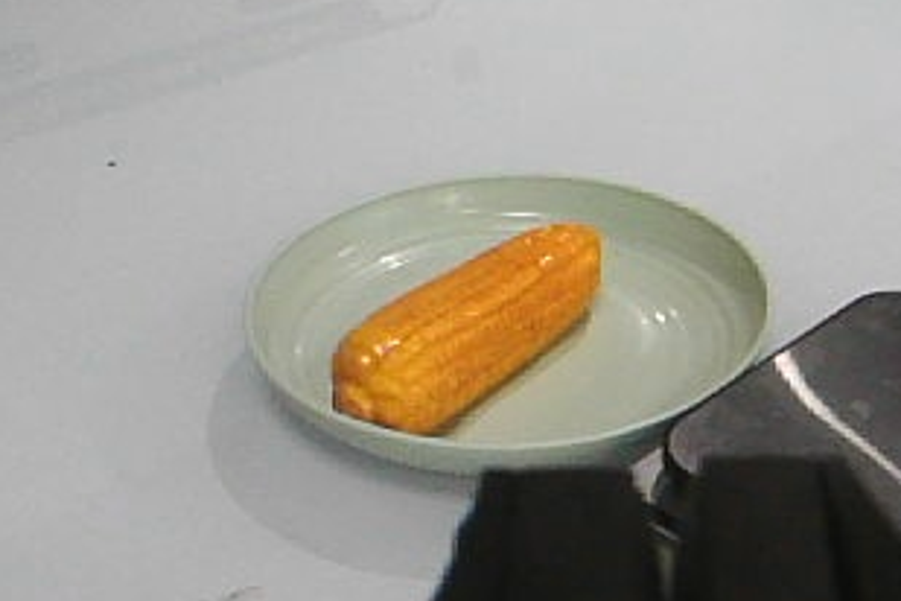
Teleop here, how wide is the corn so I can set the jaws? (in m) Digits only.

0.044

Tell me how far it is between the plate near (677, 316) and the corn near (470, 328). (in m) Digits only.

0.101

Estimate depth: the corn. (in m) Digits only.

0.499

